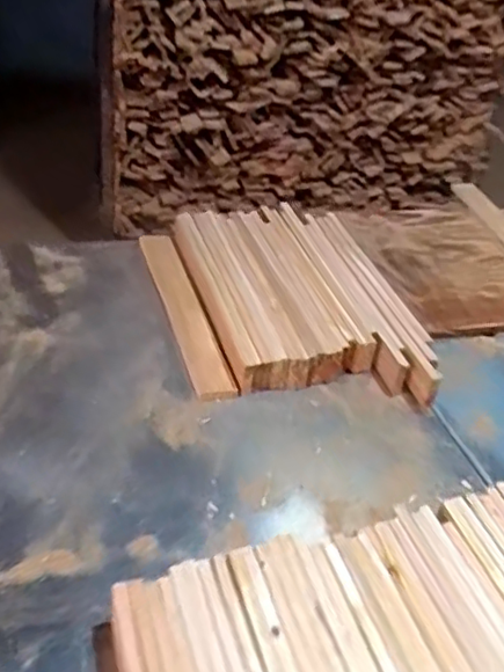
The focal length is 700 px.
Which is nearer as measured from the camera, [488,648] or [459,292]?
[488,648]

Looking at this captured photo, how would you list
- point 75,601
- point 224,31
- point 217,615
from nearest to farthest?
point 217,615
point 75,601
point 224,31

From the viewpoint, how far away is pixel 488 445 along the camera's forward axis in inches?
40.36

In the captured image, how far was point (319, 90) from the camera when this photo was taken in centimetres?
244.0

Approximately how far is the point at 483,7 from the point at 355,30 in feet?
1.553

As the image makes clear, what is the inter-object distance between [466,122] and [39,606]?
8.212 feet

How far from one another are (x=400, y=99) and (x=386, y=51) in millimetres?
195

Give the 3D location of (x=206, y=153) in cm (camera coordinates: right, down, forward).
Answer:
(-15.6, -63.1, 243.4)

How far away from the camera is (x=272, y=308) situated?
3.944 feet

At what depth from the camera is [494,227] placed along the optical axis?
1.637 meters

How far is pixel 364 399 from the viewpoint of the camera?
1086 mm

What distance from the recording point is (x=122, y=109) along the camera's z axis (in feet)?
7.469

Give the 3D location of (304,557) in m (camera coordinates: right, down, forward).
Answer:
(0.056, 0.240, 0.757)

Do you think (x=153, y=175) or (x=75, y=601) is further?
(x=153, y=175)

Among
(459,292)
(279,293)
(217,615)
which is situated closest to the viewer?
(217,615)

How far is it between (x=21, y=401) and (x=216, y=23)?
1631mm

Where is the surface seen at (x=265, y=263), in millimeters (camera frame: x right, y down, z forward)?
(25, -133, 1288)

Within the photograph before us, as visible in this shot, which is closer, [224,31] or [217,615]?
[217,615]

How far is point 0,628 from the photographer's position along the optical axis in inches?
28.16

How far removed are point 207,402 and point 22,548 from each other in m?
0.341

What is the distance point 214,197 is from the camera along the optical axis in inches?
101.06

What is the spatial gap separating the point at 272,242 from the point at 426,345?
0.389 m

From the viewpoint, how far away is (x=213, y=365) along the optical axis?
3.571 ft
